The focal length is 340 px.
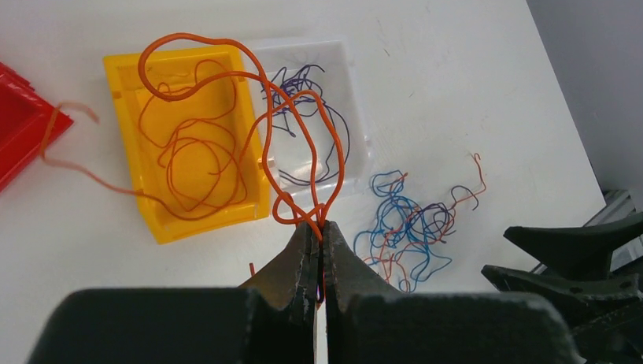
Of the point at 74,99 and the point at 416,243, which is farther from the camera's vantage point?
the point at 416,243

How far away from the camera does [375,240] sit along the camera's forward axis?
1.508 feet

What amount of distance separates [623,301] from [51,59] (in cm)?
55.8

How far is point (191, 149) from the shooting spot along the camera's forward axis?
1.277ft

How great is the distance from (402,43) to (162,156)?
13.76 inches

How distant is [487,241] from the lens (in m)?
0.519

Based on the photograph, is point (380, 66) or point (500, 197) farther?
point (500, 197)

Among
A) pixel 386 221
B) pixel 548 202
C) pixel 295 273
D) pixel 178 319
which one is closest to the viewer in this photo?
pixel 178 319

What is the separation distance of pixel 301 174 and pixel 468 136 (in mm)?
268

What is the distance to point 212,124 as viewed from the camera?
0.397 metres

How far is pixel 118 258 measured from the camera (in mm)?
364

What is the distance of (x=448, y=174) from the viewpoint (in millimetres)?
499

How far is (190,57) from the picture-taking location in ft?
1.066

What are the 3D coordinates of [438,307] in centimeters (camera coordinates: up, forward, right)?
(-1.2, 3.2, 1.1)

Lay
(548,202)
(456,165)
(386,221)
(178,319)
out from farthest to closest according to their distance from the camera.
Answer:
(548,202), (456,165), (386,221), (178,319)

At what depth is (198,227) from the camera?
35.3 centimetres

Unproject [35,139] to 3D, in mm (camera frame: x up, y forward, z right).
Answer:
(39, 318, -266)

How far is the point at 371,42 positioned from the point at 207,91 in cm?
22.8

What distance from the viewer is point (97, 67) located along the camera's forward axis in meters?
0.364

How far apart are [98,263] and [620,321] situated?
0.475 m

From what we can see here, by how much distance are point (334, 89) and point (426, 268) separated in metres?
0.279

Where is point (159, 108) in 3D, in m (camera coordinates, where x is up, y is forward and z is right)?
(0.081, 0.378, -0.179)

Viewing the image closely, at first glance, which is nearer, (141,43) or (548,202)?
(141,43)
